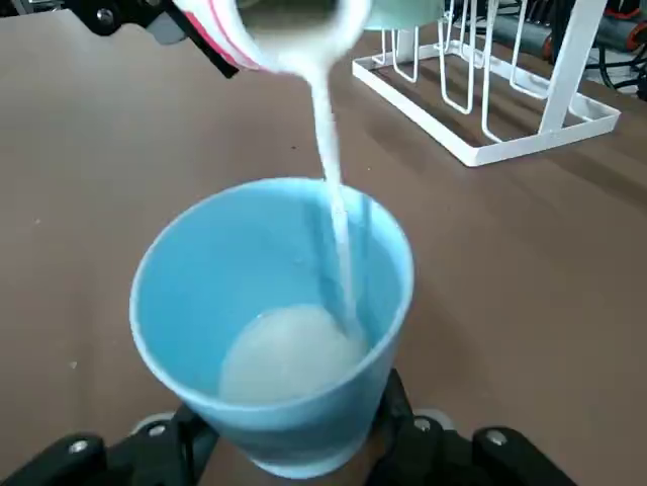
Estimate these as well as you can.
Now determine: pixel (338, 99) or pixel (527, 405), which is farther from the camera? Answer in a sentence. The more distant is pixel (338, 99).
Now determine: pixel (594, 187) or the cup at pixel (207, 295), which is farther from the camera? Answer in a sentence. The more distant is pixel (594, 187).
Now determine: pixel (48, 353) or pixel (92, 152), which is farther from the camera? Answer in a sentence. The more distant is pixel (92, 152).
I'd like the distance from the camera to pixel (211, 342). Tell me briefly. Looks like 13.9 centimeters.
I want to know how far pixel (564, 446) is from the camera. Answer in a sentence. The camera is 14.0 centimeters from pixel (564, 446).
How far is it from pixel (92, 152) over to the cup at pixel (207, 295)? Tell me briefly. About 28.6 centimeters.
